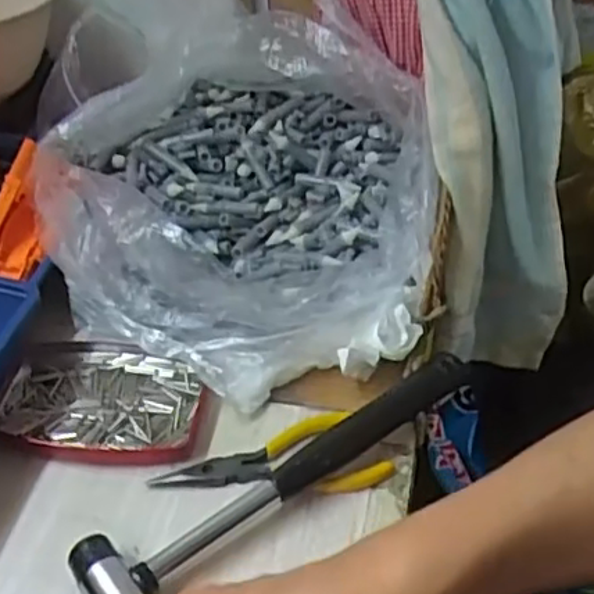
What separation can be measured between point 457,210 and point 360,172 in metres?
0.113

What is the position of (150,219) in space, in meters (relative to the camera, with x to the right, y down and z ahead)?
(-0.087, -0.046, 0.454)

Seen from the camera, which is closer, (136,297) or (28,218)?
(136,297)

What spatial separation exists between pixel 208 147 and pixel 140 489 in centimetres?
27.6

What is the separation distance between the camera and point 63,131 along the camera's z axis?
539mm

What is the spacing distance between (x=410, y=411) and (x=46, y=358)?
8.99 inches

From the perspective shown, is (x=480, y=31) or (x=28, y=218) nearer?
(x=480, y=31)

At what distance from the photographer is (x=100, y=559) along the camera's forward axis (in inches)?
14.09

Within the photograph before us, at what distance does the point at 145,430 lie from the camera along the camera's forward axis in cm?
43.9

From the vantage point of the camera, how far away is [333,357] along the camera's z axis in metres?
0.470

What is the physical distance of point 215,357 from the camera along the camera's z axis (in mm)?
457

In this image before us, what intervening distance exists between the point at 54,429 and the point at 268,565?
0.150 m

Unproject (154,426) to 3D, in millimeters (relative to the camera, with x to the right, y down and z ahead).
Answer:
(-82, 74, 443)

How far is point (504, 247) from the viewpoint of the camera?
543 mm

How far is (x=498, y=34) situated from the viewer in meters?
0.455

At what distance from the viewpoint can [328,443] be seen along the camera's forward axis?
0.407 meters

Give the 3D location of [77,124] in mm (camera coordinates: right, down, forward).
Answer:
(-156, -122, 540)

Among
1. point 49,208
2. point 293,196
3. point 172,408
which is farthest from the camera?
point 293,196

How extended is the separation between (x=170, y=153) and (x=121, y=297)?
0.148 m

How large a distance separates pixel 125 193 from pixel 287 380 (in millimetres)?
156

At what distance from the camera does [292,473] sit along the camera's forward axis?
0.395 metres

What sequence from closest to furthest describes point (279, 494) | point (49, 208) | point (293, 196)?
point (279, 494) < point (49, 208) < point (293, 196)
